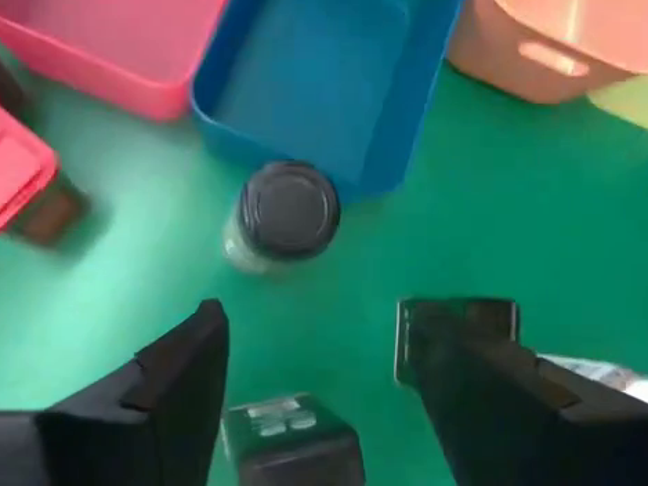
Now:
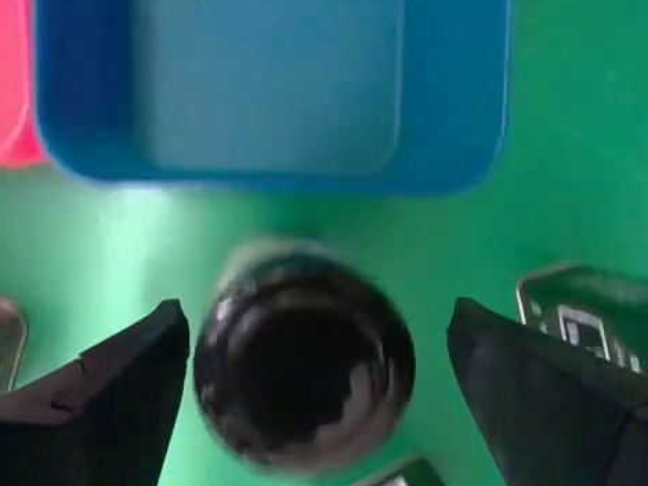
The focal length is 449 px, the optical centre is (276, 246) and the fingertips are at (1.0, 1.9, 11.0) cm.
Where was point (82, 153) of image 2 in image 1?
[202, 100]
